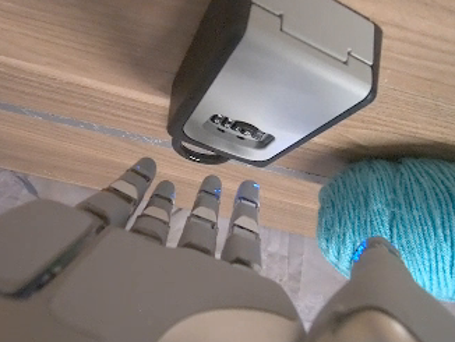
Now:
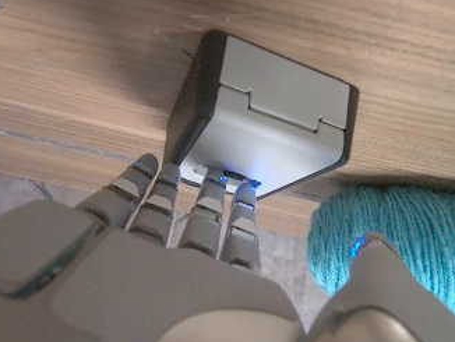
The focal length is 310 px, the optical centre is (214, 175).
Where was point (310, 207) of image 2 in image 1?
[313, 190]
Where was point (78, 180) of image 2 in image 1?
[65, 169]
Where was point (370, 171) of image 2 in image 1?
[385, 138]
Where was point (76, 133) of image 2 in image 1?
[71, 101]
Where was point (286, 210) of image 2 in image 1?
[287, 196]
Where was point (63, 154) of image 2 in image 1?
[53, 133]
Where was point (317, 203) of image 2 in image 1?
[322, 183]
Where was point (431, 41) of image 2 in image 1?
out of view
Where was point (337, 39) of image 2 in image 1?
out of view
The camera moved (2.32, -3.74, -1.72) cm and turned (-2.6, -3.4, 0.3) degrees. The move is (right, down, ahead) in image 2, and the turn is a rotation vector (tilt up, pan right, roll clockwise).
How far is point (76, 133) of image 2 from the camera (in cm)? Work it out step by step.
Same point in image 1: (71, 101)
Lens distortion: small, but non-square pixels can throw off triangulation
Estimated depth ≈ 31.5 cm
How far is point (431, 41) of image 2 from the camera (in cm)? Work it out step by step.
Same point in image 1: out of view, so can't triangulate
Estimated depth ≈ 13.0 cm
